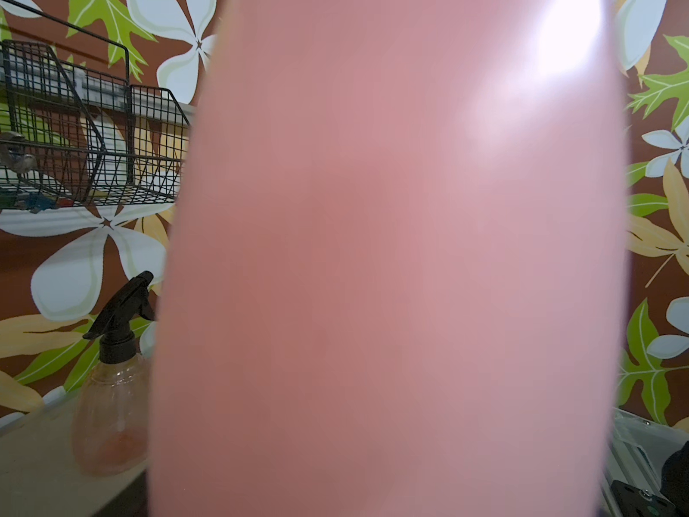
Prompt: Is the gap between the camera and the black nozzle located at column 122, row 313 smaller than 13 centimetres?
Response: no

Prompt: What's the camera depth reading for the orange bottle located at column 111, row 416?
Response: 31.6 centimetres

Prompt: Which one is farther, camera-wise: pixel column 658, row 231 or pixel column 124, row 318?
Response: pixel column 658, row 231

